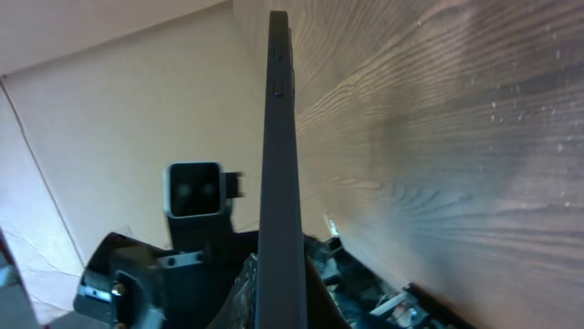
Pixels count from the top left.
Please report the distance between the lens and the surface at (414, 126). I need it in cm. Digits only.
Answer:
31.5
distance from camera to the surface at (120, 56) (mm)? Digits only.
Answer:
847
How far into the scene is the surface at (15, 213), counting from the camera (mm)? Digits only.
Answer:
808
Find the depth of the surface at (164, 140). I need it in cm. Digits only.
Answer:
86.2
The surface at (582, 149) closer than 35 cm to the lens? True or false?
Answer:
True.
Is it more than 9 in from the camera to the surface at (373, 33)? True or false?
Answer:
True.
